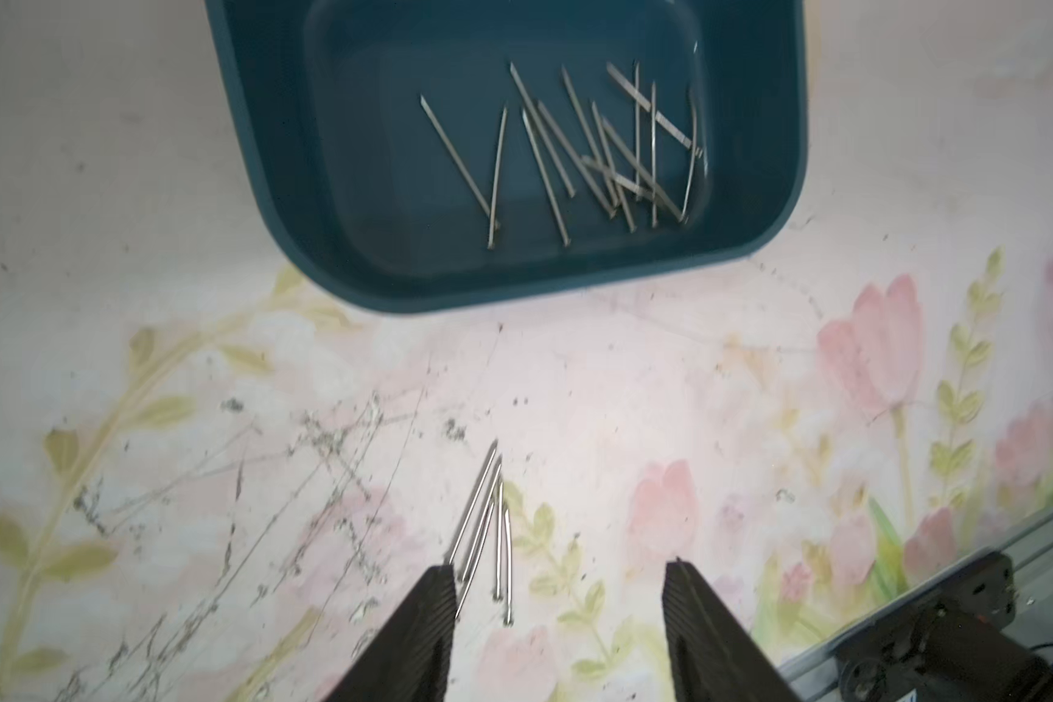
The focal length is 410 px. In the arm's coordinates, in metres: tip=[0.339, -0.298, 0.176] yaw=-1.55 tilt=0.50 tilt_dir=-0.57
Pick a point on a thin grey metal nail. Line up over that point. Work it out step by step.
Thin grey metal nail: at (524, 110)
Going straight down, the gripper lands at: (484, 430)
Offset right in the picture ≈ 0.024 m
Offset up in the picture ≈ 0.169 m
Picture right, in the arm's axes = (cos(yaw), sin(yaw)) = (cos(-1.55), sin(-1.55)) = (0.021, -1.000)
Picture up, in the arm's axes = (-sin(yaw), cos(yaw)) = (1.000, 0.021)
Move = offset right × picture right + offset up × picture up = 0.024 × (0.021, -1.000) + 0.169 × (1.000, 0.021) = (0.170, -0.020) m
New position = tip + move = (0.339, -0.298) + (0.170, -0.020) = (0.509, -0.318) m
Distance to move = √(0.170² + (-0.020)²) = 0.171 m
Lined up already (within 0.02 m)? 0.171 ≥ 0.02, so no
